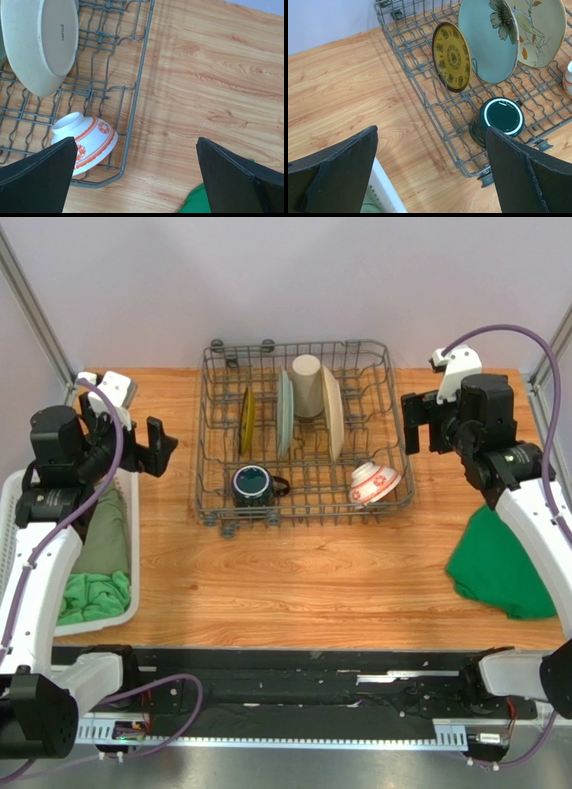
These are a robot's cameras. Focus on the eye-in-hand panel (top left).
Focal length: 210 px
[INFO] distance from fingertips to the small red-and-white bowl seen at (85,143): 15.8 cm
